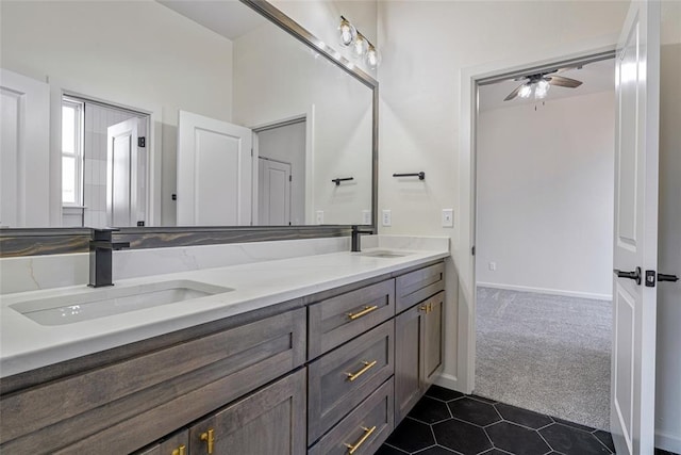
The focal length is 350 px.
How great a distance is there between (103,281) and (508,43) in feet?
7.80

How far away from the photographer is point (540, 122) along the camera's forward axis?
4.89m

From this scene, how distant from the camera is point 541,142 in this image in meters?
4.89

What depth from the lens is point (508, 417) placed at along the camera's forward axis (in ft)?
6.29

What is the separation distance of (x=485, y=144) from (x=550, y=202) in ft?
4.17

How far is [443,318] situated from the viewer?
2.24 meters

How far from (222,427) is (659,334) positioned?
6.57 feet

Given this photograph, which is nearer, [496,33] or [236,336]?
[236,336]

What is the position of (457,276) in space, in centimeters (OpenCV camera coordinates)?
(75, 32, 224)

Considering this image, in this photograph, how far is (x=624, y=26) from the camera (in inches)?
62.7

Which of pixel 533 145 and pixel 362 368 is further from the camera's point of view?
pixel 533 145

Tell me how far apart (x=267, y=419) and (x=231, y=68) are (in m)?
1.41

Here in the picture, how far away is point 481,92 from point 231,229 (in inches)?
165

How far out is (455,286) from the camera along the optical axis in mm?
2242

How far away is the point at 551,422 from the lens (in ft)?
6.13

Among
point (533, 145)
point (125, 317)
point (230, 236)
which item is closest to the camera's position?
point (125, 317)

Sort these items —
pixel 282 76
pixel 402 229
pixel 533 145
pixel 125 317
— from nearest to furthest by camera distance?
pixel 125 317 → pixel 282 76 → pixel 402 229 → pixel 533 145

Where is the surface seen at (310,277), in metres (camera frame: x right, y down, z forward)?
(-0.11, 0.17, 1.20)

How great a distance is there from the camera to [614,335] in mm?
1711

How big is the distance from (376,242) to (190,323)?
72.6 inches

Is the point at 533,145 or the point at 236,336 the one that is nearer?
the point at 236,336

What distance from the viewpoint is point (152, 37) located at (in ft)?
4.20

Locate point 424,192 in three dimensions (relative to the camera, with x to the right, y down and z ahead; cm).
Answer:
(57, -24, 235)
